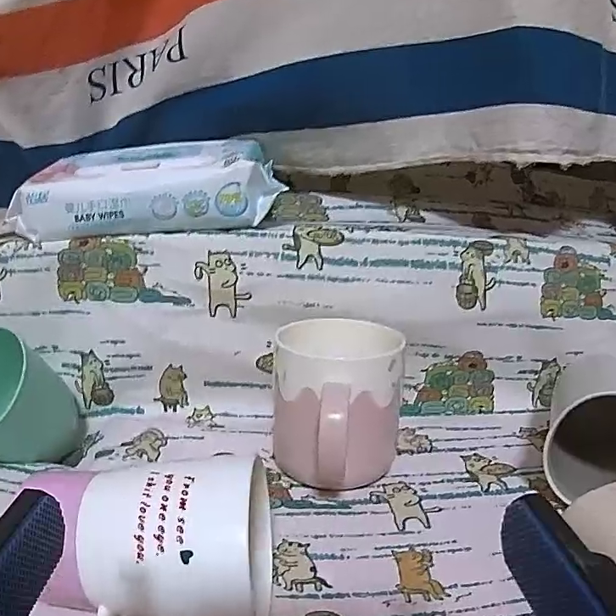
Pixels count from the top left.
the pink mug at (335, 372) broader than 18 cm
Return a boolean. False
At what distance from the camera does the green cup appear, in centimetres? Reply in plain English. The photo places the green cup at a depth of 32.0 cm.
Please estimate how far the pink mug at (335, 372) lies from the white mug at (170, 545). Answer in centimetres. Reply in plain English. The 3D distance between the pink mug at (335, 372) and the white mug at (170, 545) comes to 14.6 cm.
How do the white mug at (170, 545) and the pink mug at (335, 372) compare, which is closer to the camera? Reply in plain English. Looking at the white mug at (170, 545) and the pink mug at (335, 372), what sits nearer the lens is the white mug.
